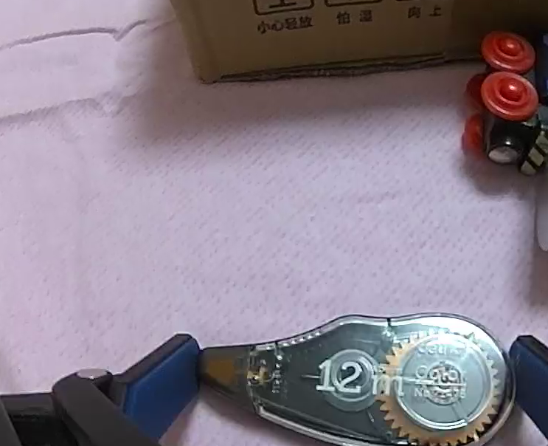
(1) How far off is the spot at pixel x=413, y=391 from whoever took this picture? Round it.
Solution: 0.13 m
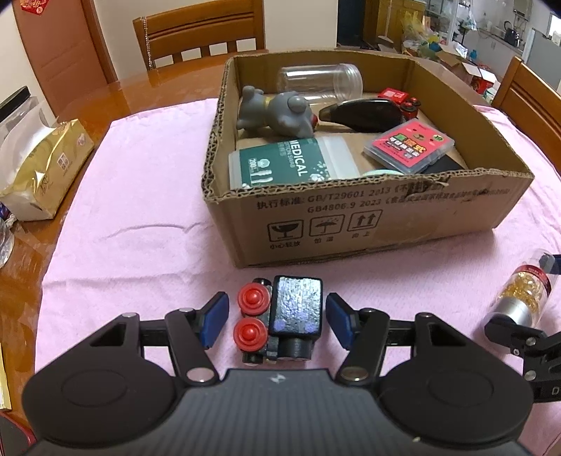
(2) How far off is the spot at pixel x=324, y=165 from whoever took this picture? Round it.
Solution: 0.16 m
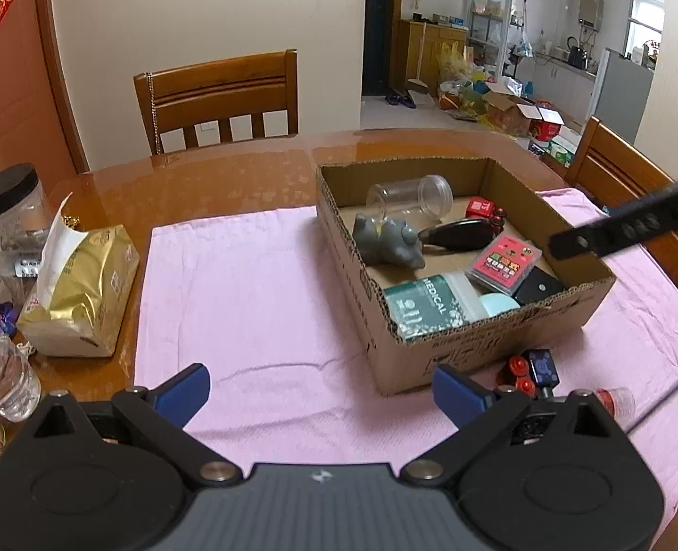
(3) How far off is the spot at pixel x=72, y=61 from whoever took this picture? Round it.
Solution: 1.26 m
